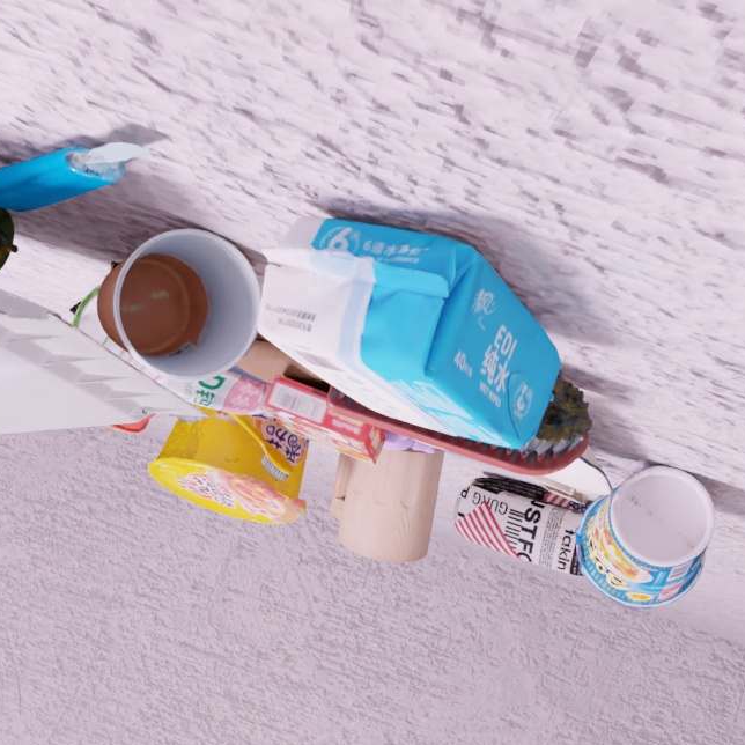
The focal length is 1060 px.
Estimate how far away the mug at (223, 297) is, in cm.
60.1
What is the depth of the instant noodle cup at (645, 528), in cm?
77.4
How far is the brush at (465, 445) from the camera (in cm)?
58.8
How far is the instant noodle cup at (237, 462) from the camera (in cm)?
94.1
